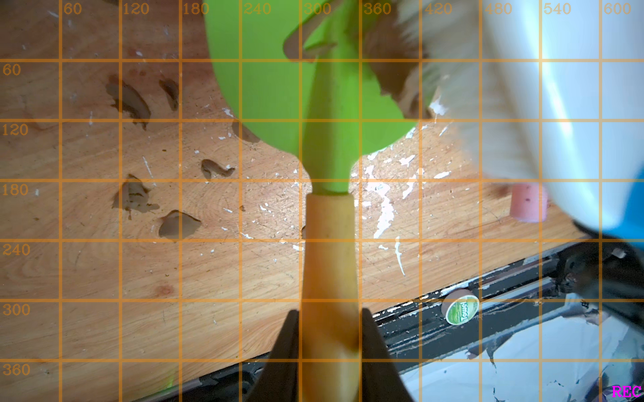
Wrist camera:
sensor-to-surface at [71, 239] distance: 172 millimetres
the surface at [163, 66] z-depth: 144 millimetres
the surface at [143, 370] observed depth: 232 millimetres
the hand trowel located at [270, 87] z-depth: 72 millimetres
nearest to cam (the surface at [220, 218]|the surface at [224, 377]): the surface at [220, 218]
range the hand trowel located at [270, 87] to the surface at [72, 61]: 155 millimetres
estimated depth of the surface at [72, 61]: 135 millimetres
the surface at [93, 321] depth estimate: 201 millimetres
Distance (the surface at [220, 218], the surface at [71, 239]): 109 millimetres
